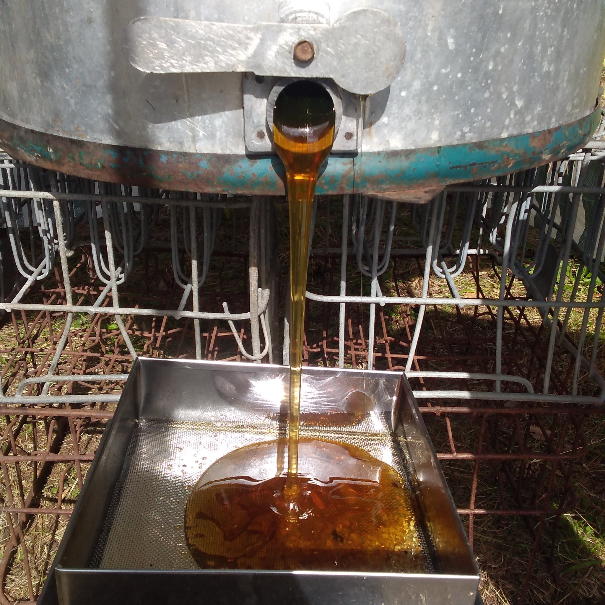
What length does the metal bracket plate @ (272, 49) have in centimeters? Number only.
16.7
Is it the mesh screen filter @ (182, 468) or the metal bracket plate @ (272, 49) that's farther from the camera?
mesh screen filter
